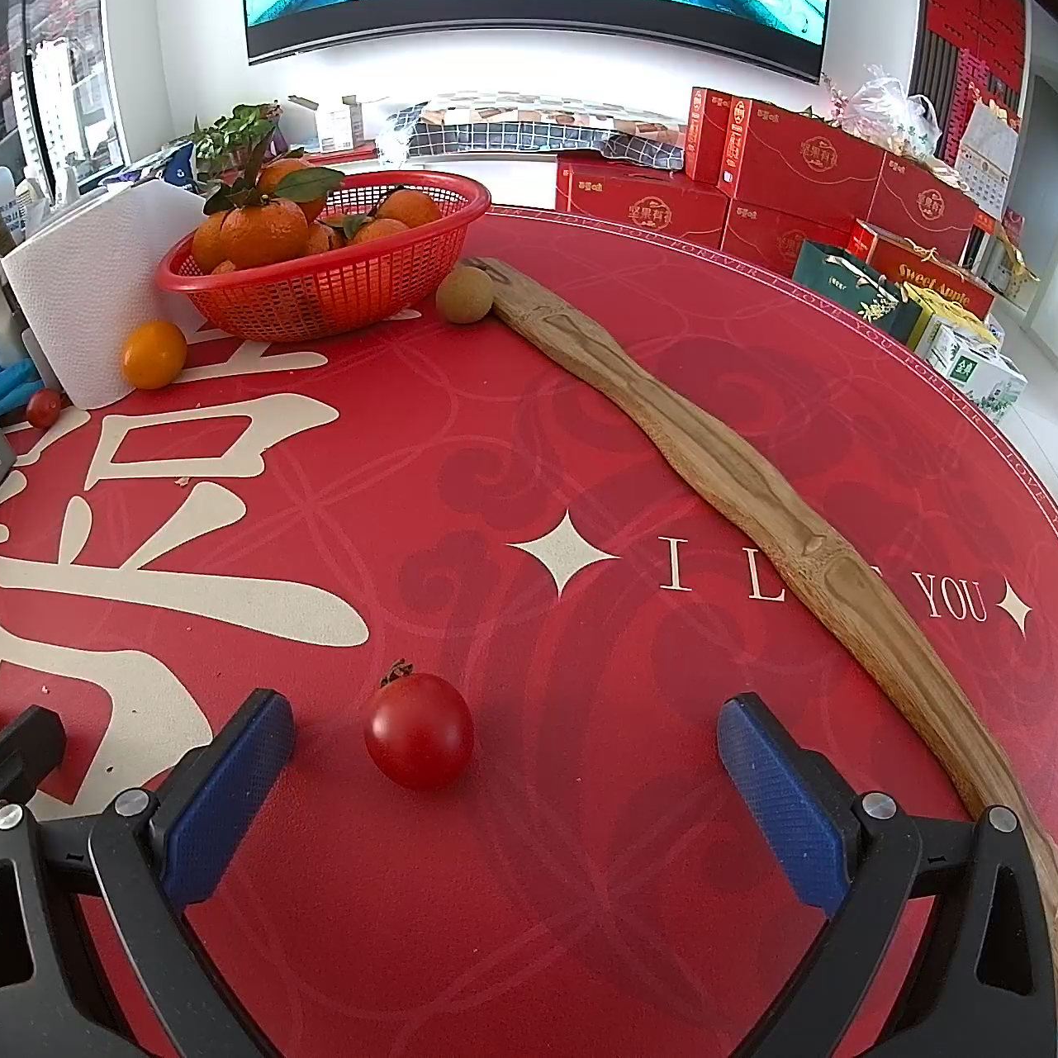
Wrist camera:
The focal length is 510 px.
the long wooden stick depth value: 5.7 inches
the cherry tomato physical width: 0.9 inches
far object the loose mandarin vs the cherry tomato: The loose mandarin
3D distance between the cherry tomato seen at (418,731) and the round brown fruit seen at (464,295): 7.0 inches
